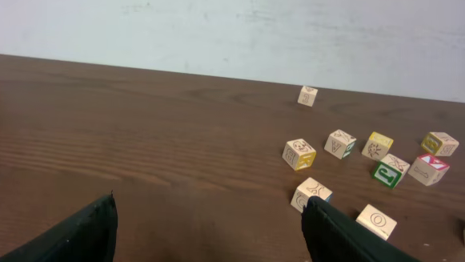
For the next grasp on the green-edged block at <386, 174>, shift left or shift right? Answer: Right.
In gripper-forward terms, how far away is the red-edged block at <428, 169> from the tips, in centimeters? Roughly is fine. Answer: 22 cm in the pointing direction.
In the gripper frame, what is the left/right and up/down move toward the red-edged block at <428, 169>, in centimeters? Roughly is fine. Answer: To line the gripper up with the red-edged block at <428, 169> in its own frame, it should move 30 cm to the right and 15 cm down.
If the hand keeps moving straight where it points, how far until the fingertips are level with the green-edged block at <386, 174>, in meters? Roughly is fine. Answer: Looks like 0.21 m.
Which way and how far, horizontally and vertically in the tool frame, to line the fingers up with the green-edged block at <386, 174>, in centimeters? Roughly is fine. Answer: Go 24 cm to the right and 15 cm down.
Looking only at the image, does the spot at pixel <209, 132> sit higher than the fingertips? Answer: Yes.
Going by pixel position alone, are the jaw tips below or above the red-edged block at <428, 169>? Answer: The jaw tips appear below the red-edged block at <428, 169> in the image.
